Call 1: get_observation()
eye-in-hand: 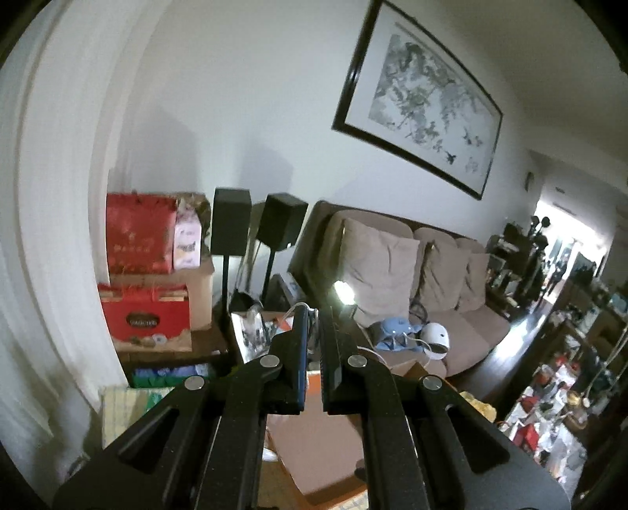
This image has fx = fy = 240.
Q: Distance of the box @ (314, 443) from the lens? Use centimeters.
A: 41.2 cm
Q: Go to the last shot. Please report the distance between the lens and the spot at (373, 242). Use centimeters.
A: 118.2 cm
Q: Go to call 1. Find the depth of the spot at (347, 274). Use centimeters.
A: 112.0 cm
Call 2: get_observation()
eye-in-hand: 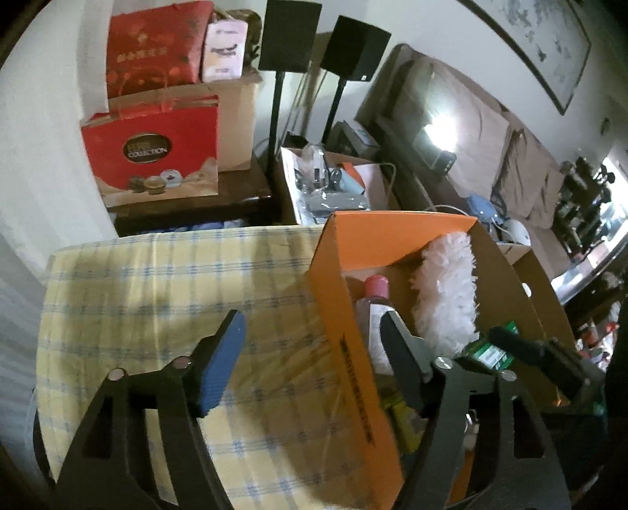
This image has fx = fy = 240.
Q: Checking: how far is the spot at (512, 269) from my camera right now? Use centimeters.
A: 24.4 cm
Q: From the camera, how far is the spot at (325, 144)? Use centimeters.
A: 100.9 cm
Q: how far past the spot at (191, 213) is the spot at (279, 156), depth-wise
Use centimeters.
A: 9.4 cm
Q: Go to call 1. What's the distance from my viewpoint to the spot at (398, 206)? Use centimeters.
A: 146.8 cm
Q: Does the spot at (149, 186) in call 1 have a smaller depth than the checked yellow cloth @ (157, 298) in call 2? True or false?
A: false
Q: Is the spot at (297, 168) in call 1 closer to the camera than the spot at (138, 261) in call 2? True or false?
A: false
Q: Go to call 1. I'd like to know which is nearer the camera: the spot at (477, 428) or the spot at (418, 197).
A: the spot at (477, 428)
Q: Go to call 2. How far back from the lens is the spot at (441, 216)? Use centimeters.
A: 25.8 cm
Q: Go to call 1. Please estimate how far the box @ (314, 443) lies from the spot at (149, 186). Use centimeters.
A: 109.8 cm
